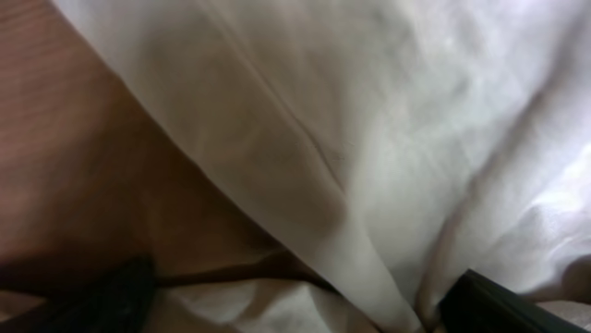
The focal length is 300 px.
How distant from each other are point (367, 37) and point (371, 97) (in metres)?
0.015

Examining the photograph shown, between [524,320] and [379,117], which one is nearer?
[524,320]

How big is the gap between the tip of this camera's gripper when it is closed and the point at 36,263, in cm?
8.3

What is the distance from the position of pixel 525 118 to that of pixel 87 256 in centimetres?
13.9

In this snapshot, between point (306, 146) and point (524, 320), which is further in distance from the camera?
point (306, 146)

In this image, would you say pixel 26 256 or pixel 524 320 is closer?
pixel 524 320

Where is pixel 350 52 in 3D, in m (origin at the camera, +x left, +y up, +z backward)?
(-0.014, 0.030, -0.079)

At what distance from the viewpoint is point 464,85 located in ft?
0.266

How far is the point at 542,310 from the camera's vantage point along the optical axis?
6.4 cm

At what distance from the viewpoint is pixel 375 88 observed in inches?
3.18

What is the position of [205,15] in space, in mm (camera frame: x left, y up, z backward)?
(24, 39, -77)

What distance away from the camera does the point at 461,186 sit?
89mm

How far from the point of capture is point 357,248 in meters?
0.089

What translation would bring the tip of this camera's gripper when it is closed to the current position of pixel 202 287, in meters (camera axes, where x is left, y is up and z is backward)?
(0.029, -0.005, -0.001)

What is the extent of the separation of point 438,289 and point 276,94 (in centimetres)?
7.6

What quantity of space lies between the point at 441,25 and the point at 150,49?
77 millimetres

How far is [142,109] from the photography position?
0.272 feet

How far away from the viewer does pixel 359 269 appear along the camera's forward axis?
0.090m

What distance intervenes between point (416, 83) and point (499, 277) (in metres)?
0.068

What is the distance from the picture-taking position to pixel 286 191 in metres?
0.086

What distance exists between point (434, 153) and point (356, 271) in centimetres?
4.2

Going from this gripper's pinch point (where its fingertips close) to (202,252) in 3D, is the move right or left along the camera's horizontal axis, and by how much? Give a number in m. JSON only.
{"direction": "left", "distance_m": 0.029}

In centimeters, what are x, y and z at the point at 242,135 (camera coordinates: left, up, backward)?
(1.5, 0.9, -8.3)

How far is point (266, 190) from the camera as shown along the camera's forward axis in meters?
0.087
